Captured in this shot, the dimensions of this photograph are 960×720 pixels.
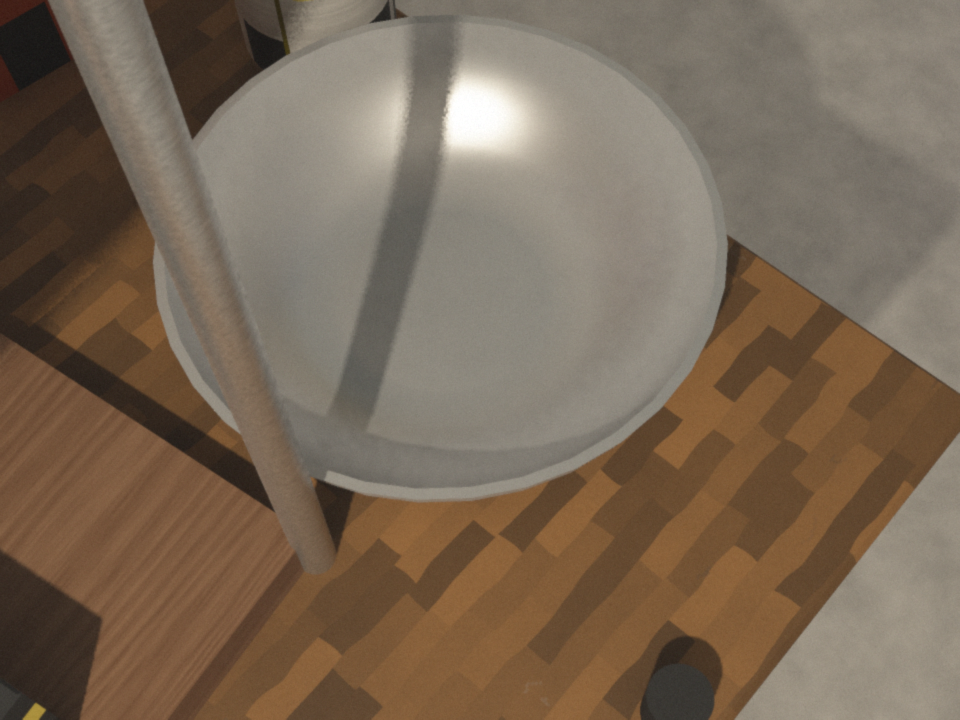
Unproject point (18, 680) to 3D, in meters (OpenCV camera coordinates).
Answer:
(-0.118, 0.082, 0.325)

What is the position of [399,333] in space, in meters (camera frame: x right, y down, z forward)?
(-0.024, -0.008, 0.386)

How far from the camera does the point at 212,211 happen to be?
20.5 cm

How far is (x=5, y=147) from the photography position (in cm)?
42.5

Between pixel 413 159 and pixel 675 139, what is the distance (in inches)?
3.41

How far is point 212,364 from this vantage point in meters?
0.24

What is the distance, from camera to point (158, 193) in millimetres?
192

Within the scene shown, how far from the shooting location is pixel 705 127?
4.675ft

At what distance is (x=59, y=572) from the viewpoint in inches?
13.32

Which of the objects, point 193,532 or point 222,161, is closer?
point 193,532

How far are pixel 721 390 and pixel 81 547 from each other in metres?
0.19

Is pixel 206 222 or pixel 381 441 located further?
pixel 381 441

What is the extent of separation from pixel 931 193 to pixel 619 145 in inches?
42.84

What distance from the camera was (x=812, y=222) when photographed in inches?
53.70

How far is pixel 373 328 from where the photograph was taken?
38.6 centimetres

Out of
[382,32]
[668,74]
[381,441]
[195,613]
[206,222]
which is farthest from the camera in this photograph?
[668,74]

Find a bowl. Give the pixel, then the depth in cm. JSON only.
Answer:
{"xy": [459, 253], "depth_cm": 39.8}

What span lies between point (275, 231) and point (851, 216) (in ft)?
3.55
